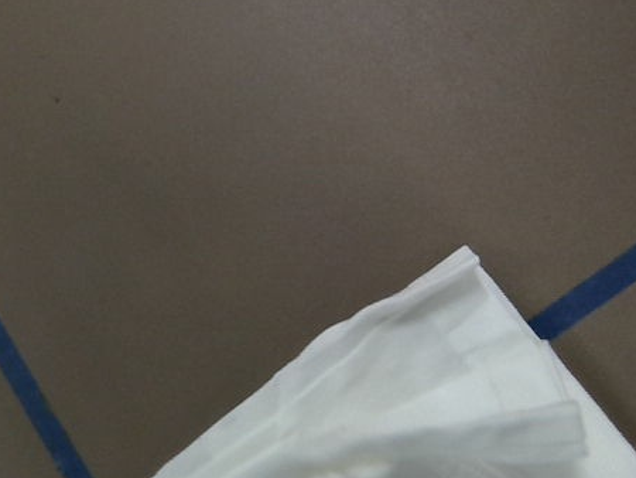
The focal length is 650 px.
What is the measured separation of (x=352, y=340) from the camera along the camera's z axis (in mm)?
228

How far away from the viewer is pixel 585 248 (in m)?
0.22

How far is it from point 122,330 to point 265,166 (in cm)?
8.3

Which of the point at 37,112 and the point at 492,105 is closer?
the point at 492,105

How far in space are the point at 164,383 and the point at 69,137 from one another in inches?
4.23

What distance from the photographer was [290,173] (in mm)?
246

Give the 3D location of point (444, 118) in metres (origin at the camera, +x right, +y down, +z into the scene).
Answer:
(0.046, -0.044, 0.237)

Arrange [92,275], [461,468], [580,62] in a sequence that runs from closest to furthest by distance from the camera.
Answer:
[461,468] → [580,62] → [92,275]

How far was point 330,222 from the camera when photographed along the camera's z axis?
240 millimetres

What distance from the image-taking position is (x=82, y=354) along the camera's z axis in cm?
25.1

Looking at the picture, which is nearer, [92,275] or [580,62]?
[580,62]

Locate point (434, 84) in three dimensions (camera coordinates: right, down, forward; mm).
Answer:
(43, -57, 240)

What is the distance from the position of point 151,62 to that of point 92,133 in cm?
3.7

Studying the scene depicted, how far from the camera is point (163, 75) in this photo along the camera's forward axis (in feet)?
0.86

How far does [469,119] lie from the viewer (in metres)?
0.23

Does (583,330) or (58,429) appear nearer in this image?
(583,330)

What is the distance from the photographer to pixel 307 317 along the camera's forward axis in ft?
0.77

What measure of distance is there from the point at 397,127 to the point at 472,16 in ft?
0.16

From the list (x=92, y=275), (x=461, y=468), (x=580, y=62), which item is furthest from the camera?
(x=92, y=275)

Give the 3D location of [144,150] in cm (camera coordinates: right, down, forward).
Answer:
(-6.8, -3.5, 26.0)

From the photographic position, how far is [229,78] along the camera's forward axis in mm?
257

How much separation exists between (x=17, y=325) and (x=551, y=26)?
232mm

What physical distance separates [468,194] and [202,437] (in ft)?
0.42
